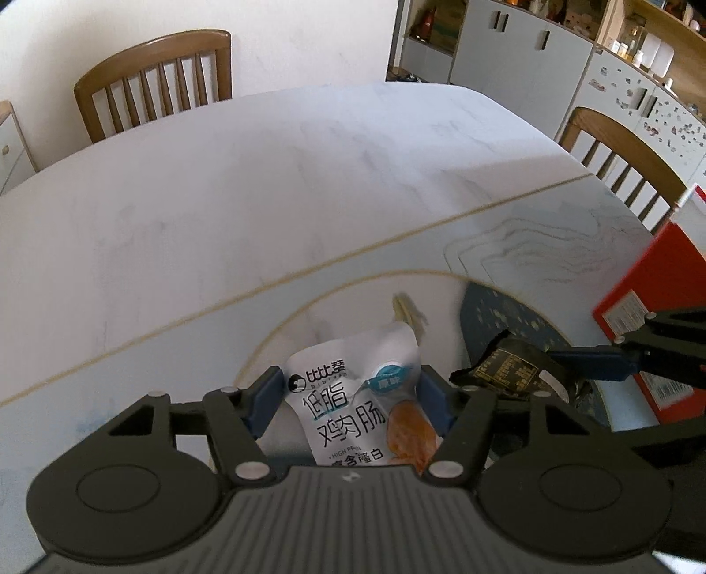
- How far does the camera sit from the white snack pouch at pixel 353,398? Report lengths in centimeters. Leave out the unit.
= 13.0
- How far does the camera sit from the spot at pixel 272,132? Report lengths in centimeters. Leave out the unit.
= 28.7
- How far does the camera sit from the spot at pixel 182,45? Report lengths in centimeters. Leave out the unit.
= 60.5
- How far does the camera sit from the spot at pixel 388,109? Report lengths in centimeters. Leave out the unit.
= 34.4
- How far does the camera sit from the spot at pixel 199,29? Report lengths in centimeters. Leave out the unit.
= 60.1
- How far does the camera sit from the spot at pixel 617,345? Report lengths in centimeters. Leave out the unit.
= 12.1
